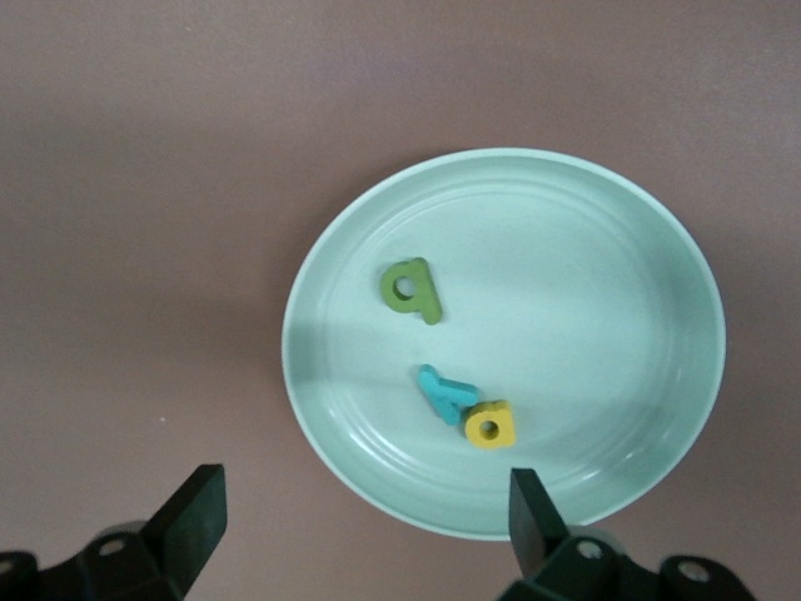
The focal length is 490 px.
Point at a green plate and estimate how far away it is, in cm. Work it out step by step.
Position in the image: (590, 289)
Endpoints: (286, 382), (720, 302)
Span in pixels = √((720 - 286)² + (382 - 302)²) = 441 px
Physical span ≈ 19.4 cm
Distance = focal length · physical span / span in pixels = 490 · 19.4 / 441 = 21.6 cm
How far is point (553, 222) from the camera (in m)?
0.212
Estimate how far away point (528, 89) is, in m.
0.202
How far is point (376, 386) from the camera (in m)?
0.251
